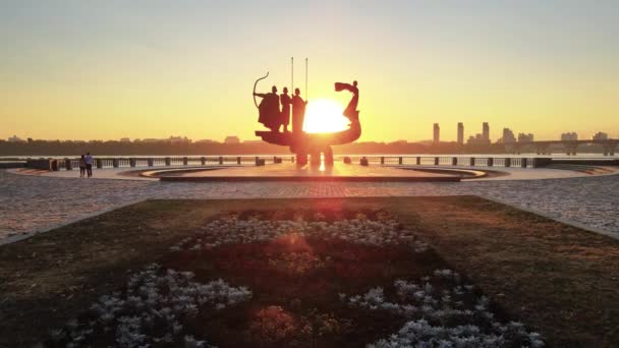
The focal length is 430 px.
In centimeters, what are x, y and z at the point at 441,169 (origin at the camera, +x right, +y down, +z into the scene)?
(895, -31, 2938)

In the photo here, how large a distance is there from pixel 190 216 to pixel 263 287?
18.9 ft

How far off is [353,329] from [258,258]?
274cm

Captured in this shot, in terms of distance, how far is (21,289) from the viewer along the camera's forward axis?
17.3 ft

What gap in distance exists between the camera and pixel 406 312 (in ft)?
14.8

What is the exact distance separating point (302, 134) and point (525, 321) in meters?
23.0

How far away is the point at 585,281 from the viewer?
5.36 metres

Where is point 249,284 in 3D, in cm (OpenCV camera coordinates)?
(-74, 138, 540)

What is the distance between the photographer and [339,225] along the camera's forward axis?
9.11m

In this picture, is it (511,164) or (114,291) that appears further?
(511,164)

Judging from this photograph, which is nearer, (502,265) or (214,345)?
(214,345)

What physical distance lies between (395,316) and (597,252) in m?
4.22

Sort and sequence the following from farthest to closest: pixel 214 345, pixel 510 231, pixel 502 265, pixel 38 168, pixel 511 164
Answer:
pixel 511 164 > pixel 38 168 > pixel 510 231 > pixel 502 265 > pixel 214 345

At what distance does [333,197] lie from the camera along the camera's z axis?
45.1 feet

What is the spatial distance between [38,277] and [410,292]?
4.84 metres

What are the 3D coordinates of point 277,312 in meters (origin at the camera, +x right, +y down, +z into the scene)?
(-0.33, 1.43, 4.46)

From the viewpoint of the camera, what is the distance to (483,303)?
468 centimetres

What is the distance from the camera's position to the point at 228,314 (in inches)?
177

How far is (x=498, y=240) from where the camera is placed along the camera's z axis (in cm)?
766

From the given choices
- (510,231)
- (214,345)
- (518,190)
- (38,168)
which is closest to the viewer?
(214,345)

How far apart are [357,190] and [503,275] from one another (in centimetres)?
1083

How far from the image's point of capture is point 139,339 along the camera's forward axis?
395 centimetres

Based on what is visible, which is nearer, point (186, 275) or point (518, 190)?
point (186, 275)
